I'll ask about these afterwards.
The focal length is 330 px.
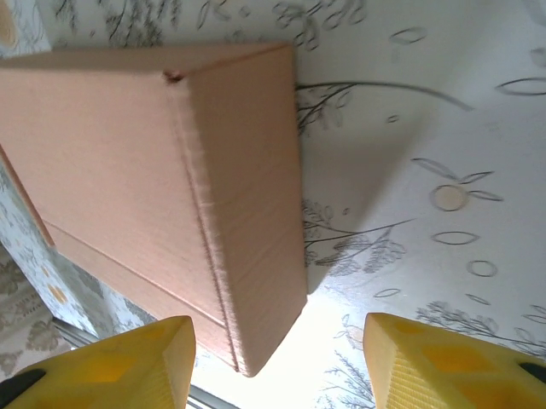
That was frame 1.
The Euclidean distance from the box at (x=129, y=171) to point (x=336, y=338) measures 10.8 cm.
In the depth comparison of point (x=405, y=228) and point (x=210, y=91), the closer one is point (x=210, y=91).
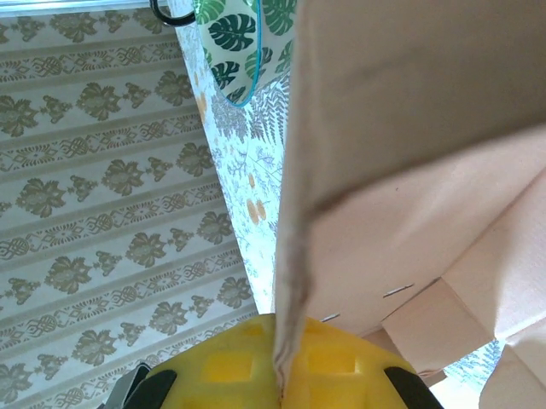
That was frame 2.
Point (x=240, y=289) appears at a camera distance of 68.9 cm.
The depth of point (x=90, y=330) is 59.1 cm.
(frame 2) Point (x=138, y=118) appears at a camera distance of 61.8 cm.
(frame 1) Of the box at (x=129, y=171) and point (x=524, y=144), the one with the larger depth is the box at (x=129, y=171).
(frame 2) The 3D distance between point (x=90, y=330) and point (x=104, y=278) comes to 9.6 cm.
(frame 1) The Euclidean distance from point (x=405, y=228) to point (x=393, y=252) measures 1.0 cm.
